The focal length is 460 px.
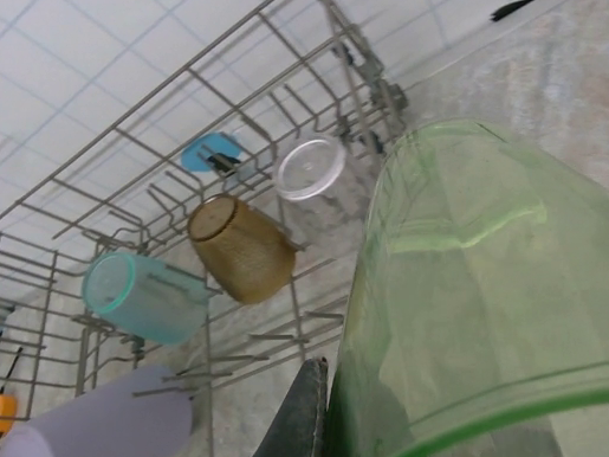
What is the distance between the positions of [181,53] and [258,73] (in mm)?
83

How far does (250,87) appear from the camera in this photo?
52.4 centimetres

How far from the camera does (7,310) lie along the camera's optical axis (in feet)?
2.895

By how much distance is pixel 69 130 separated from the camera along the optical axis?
1.827 feet

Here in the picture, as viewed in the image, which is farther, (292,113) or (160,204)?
(160,204)

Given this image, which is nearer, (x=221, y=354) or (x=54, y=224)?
(x=221, y=354)

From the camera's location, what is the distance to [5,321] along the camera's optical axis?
2.896 ft

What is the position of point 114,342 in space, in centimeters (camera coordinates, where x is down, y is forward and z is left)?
(13.8, 57.5, 23.0)

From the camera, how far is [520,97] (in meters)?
0.397

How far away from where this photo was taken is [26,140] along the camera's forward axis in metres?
0.564

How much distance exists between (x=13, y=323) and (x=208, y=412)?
21.13 inches

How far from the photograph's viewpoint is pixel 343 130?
461 mm

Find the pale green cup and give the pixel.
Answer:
[513,309]

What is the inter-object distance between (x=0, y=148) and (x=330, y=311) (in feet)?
1.484

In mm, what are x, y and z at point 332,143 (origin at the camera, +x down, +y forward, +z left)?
(-60, 327, -20)

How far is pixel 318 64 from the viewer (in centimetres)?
49.6

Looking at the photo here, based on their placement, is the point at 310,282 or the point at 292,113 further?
the point at 292,113

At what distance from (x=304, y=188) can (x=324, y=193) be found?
15 mm
